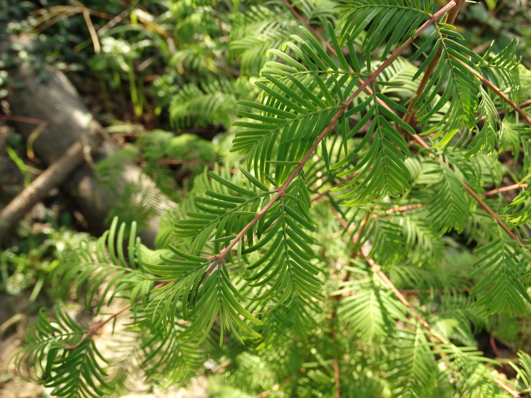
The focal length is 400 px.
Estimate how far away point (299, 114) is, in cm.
23.7
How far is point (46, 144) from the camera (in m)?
0.90
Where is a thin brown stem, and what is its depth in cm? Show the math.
Pixel: (325, 131)
Edge pixels: (206, 274), (453, 0)
Size in the image = sqrt((453 - 206)**2 + (274 - 0)**2) = 369 px
True size ~ 20.4 cm
Depth = focal length * true size / size in the image = 400 * 20.4 / 369 = 22.1 cm
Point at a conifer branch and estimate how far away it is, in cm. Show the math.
Pixel: (107, 320)
Edge pixels: (66, 348), (169, 281)
Size in the image = sqrt((169 - 66)**2 + (348 - 281)**2) = 123 px
True size ~ 9.5 cm
Depth = focal length * true size / size in the image = 400 * 9.5 / 123 = 30.9 cm
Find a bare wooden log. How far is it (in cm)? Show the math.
Pixel: (69, 131)
Edge pixels: (15, 69), (152, 246)
Size in the image = sqrt((152 - 15)**2 + (246 - 69)**2) = 224 px
True size ~ 50.5 cm
Depth = focal length * true size / size in the image = 400 * 50.5 / 224 = 90.2 cm
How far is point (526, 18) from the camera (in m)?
1.02
